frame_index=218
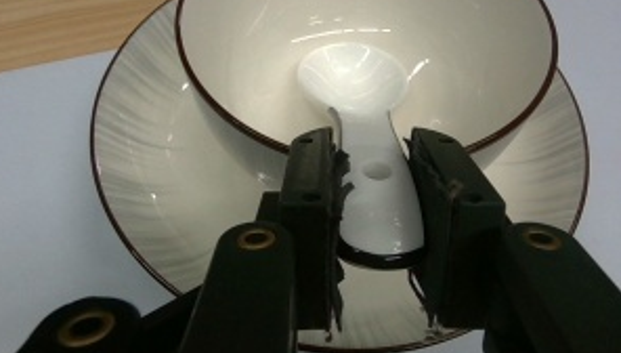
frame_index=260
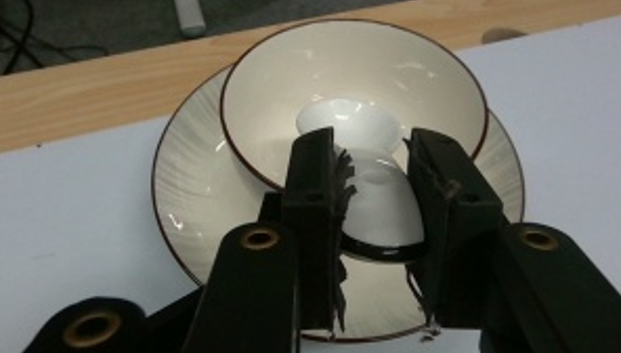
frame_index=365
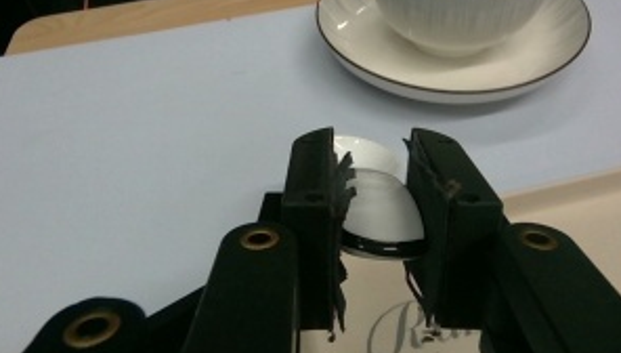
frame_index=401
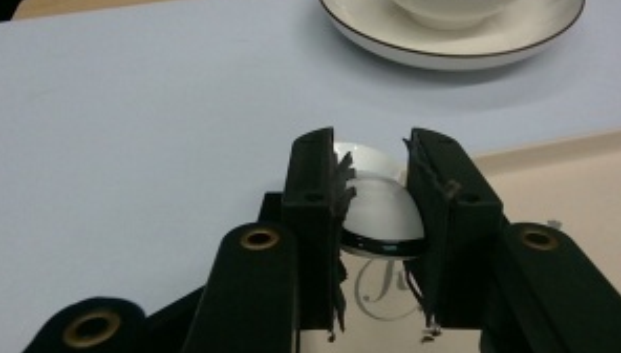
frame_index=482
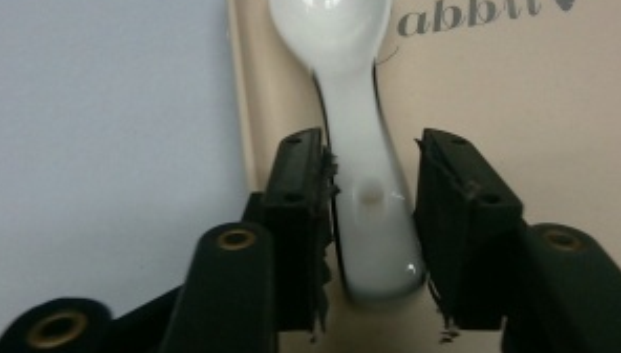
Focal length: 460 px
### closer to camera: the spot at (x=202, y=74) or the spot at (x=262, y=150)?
the spot at (x=262, y=150)

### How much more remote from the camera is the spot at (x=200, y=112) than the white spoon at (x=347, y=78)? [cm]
2.1 cm

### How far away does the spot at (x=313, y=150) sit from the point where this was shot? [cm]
9.6 cm

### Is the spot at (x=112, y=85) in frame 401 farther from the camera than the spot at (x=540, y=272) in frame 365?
yes

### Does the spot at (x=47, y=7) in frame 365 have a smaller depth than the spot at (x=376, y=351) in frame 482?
no

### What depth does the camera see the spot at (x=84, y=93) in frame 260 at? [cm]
32.3 cm

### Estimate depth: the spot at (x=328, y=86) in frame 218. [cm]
16.8 cm

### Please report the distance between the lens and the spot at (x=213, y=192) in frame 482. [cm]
13.9 cm

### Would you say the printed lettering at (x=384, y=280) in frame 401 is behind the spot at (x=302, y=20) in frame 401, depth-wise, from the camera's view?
no

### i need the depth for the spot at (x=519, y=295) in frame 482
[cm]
6.8 cm

